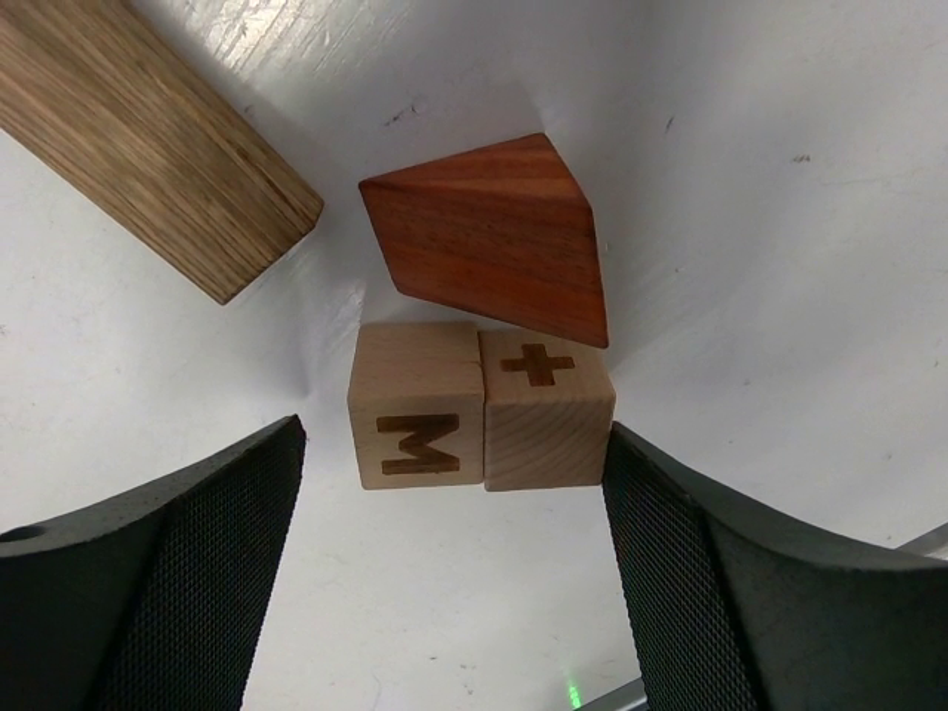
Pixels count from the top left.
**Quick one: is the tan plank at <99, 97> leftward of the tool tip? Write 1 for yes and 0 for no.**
1

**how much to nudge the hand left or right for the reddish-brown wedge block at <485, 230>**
right 0.8 centimetres

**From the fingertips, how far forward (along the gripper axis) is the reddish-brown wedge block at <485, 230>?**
around 0.6 centimetres

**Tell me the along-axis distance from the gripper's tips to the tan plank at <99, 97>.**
around 1.7 centimetres

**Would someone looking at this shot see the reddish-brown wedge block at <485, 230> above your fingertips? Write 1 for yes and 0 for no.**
1

